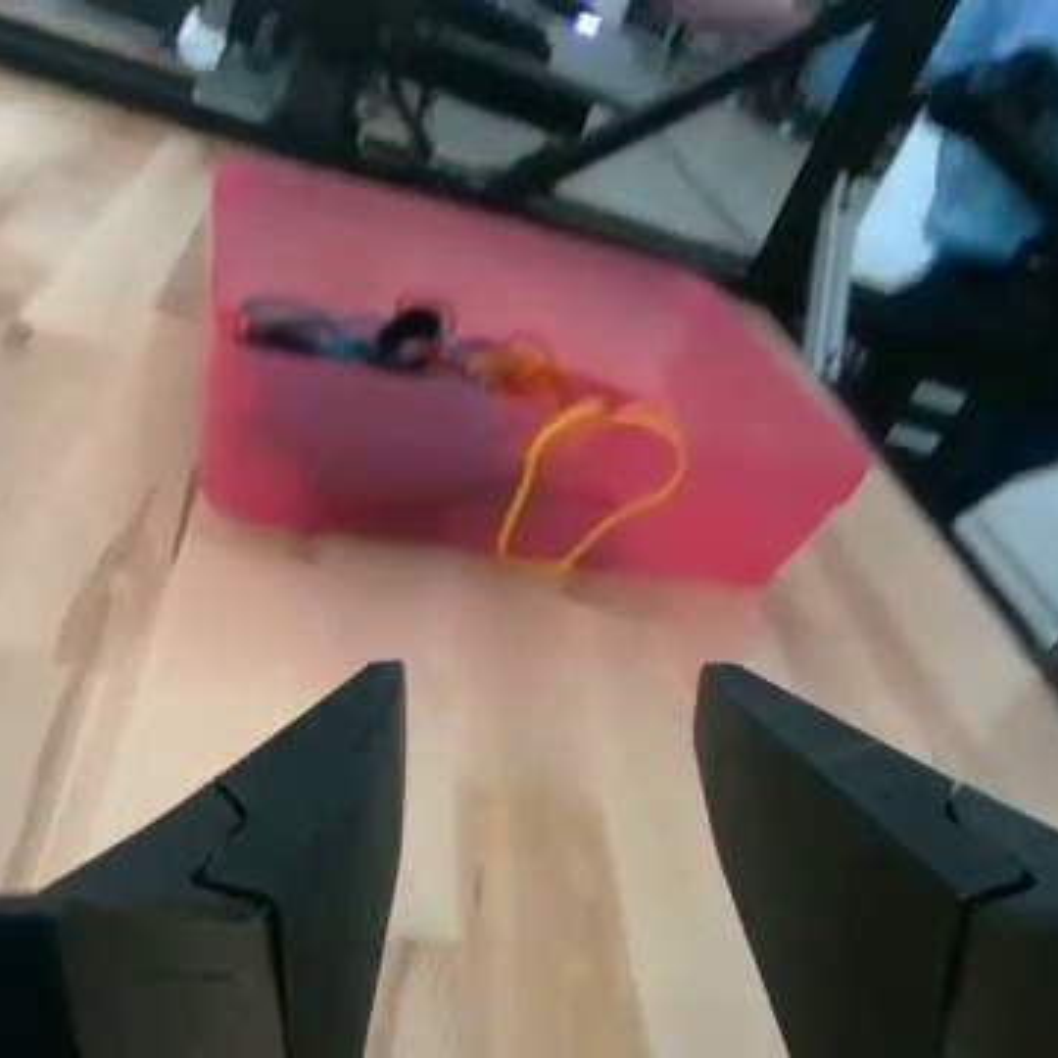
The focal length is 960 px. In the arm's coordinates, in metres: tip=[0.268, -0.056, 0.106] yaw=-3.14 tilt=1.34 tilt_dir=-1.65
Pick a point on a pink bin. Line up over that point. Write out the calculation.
Pink bin: at (354, 451)
Going straight down, the gripper lands: below the image
Gap right in the image ≈ -0.023 m
Gap up in the image ≈ 0.171 m
Image right, in the arm's axes = (cos(yaw), sin(yaw)) = (cos(-3.14), sin(-3.14)) = (-1.000, -0.002)
Image up, in the arm's axes = (-sin(yaw), cos(yaw)) = (0.002, -1.000)
Move = gap right · image right + gap up · image up = -0.023 · (-1.000, -0.002) + 0.171 · (0.002, -1.000) = (0.023, -0.171) m
Goal = tip + move = (0.268, -0.056) + (0.023, -0.171) = (0.291, -0.227) m
Distance to move = √(0.023² + (-0.171)²) = 0.173 m
Lined up already (within 0.02 m)? 0.173 ≥ 0.02, so no
